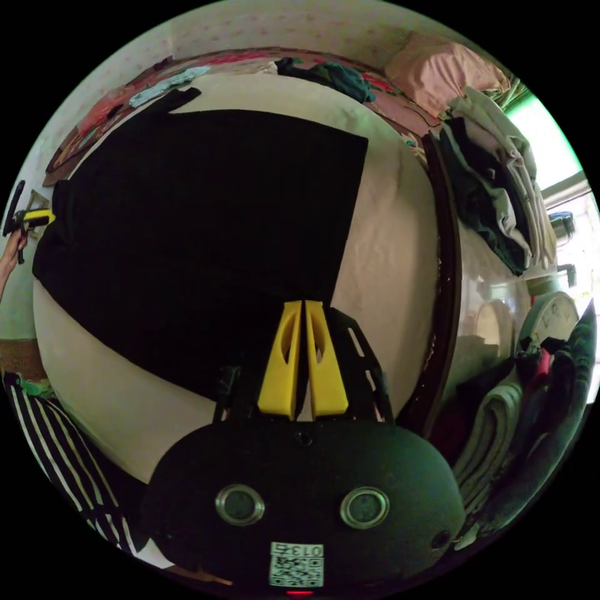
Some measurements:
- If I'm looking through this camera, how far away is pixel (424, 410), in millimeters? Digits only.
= 173
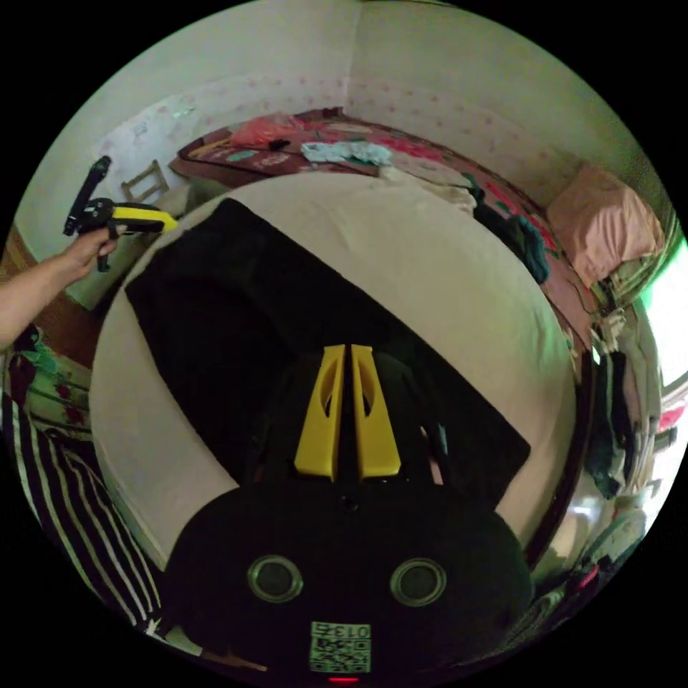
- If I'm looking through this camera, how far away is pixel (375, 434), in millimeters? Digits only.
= 68
